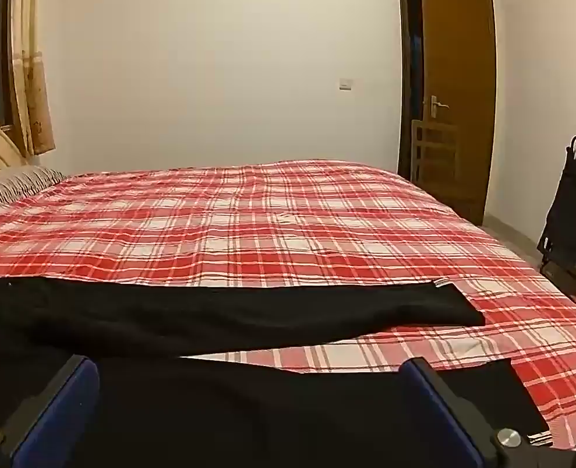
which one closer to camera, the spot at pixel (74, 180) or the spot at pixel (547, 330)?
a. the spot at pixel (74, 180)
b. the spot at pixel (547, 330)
b.
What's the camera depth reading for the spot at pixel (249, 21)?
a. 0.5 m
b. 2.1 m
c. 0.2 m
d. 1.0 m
b.
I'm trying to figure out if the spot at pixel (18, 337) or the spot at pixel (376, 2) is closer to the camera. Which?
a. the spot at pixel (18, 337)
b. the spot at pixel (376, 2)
a.
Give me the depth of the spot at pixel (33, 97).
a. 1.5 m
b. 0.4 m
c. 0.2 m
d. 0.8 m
a.
